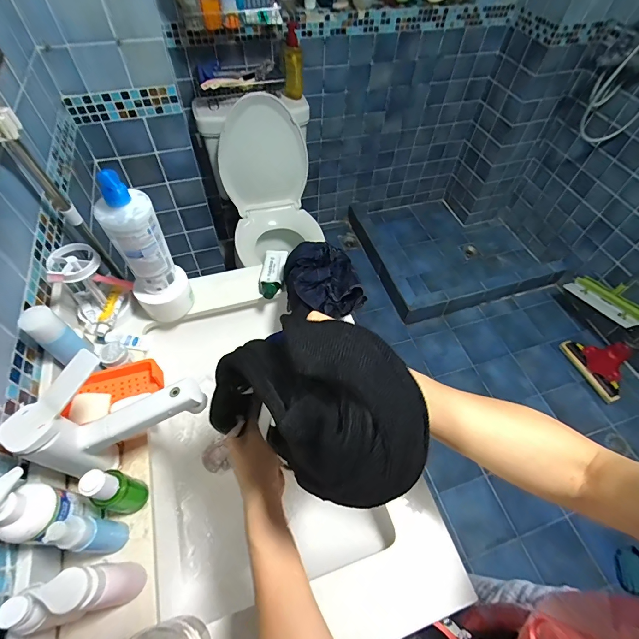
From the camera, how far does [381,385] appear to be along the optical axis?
0.27m

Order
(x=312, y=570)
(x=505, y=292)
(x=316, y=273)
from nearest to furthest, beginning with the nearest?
(x=312, y=570) → (x=316, y=273) → (x=505, y=292)

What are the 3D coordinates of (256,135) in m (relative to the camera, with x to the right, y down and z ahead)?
(-0.229, -0.669, 1.265)

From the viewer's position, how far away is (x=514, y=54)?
1411 mm

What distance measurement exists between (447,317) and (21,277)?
5.079ft

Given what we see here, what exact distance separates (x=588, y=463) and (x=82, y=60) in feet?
3.81

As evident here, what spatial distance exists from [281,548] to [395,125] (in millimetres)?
1763

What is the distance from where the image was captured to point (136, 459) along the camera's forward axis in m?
0.50

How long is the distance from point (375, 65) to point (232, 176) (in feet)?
2.37

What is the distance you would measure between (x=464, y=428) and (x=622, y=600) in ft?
0.62

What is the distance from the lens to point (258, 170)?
1.36 meters

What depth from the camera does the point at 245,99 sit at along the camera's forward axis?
3.802ft

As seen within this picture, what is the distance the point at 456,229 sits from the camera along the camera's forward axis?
6.617 feet

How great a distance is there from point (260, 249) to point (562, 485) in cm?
139.8

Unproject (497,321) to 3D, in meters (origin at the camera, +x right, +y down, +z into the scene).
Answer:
(0.848, 0.007, 1.676)

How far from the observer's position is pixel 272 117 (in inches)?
48.33

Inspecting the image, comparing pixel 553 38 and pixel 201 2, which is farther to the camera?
pixel 553 38

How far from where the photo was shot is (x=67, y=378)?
383 mm

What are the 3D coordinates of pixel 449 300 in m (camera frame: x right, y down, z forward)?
(0.596, -0.088, 1.613)

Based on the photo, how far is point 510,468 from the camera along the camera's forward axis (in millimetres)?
344

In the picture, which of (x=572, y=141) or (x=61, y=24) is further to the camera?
(x=572, y=141)

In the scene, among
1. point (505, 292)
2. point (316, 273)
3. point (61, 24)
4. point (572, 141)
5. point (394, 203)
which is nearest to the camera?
point (316, 273)
